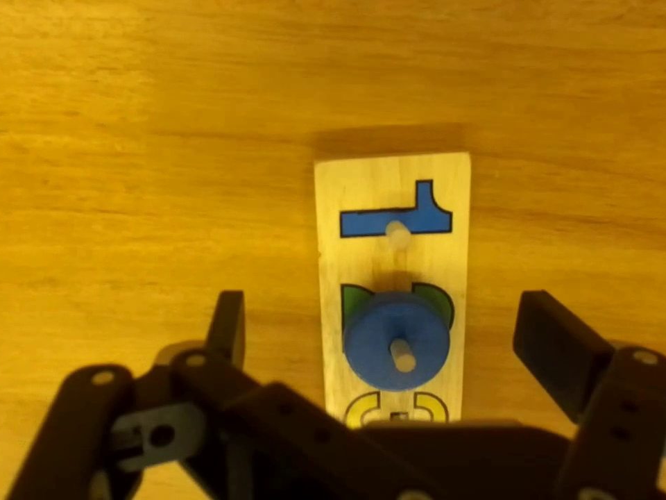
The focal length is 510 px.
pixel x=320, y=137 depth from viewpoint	18.3cm
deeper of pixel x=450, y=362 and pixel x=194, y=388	Pixel x=450, y=362
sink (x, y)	Sink not found
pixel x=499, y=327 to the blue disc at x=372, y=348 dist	5.5cm
